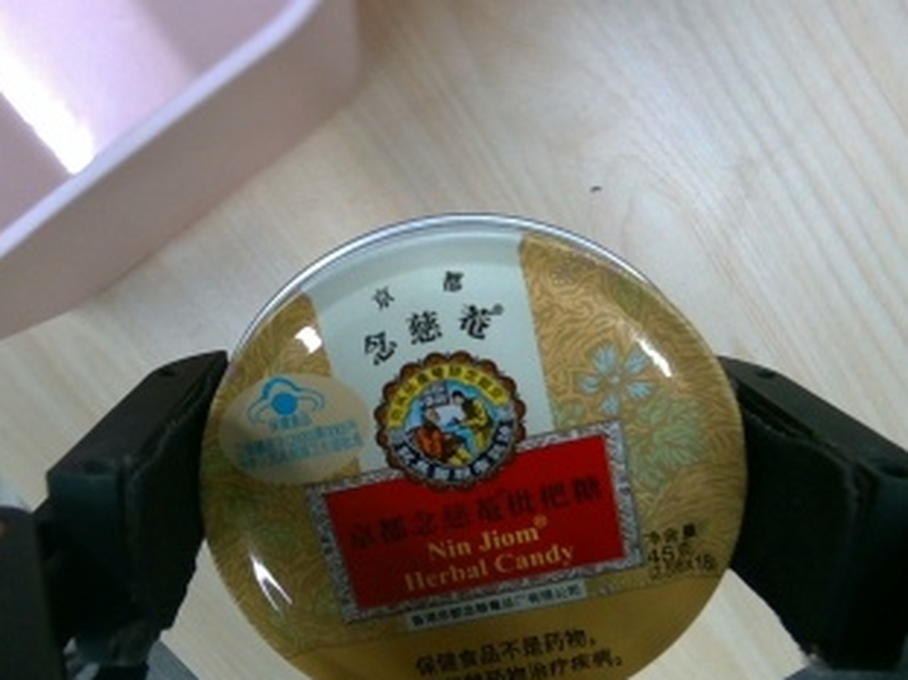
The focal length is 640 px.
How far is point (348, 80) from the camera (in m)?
0.202
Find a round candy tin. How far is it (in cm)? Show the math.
Location: (474, 445)
Opposite edges: (205, 458), (743, 458)
Apparent size = 743 − 205 = 538 px
Actual size ≈ 6.1 cm
Depth = focal length × actual size ÷ apparent size = 640 × 6.1 ÷ 538 = 7.3 cm
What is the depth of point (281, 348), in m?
0.069
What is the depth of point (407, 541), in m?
0.074
